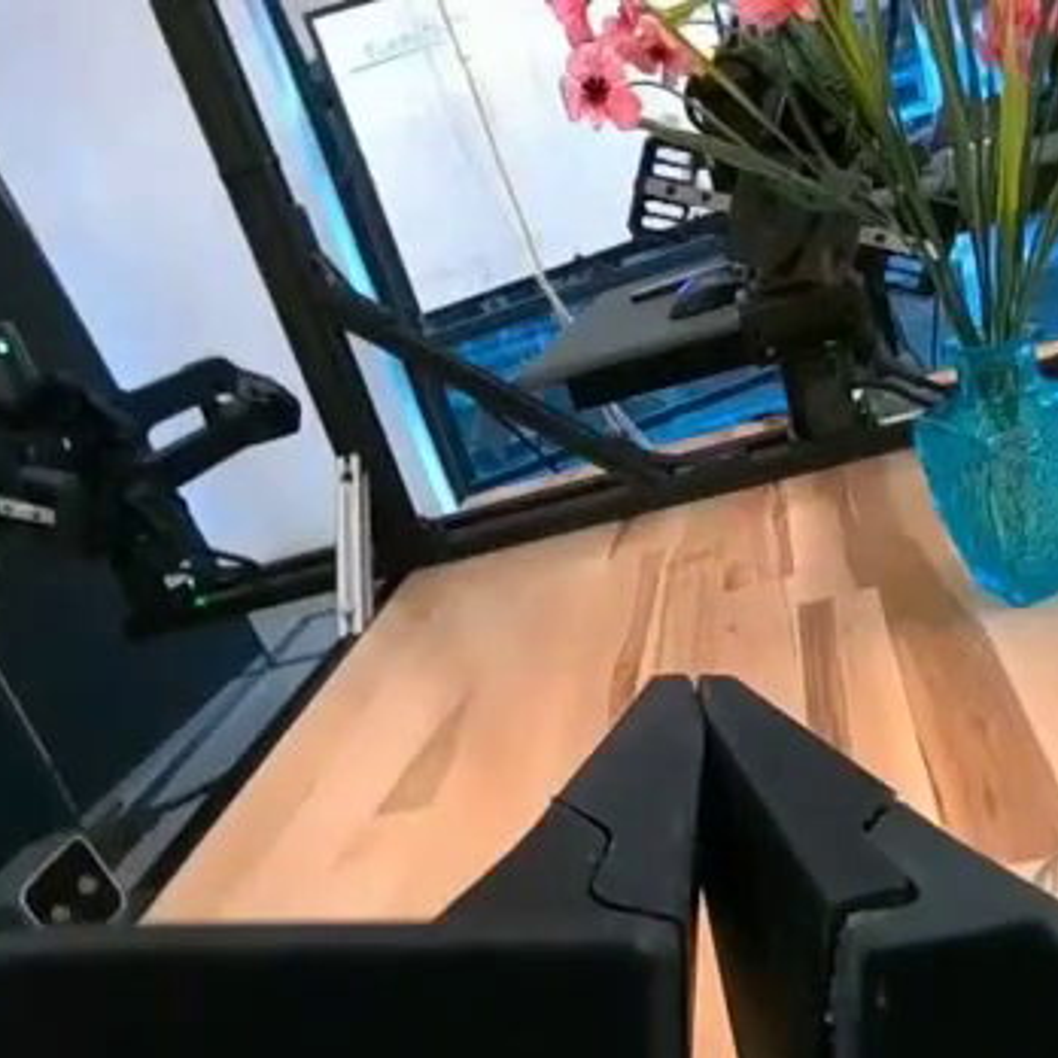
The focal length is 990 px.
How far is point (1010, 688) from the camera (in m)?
0.416
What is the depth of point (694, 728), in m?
0.091
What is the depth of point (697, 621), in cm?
56.7
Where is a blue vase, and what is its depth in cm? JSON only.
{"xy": [1013, 457], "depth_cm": 44.4}
